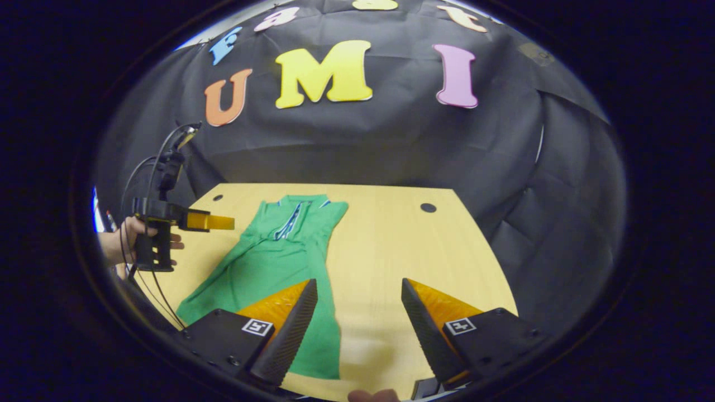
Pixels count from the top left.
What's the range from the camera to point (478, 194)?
around 25.0 inches

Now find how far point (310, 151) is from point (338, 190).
around 7.6 inches

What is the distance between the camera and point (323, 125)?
around 21.6 inches

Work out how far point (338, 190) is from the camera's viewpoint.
around 25.7 inches

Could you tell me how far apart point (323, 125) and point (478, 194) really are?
around 26.8 inches

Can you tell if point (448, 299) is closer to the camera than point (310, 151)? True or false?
true

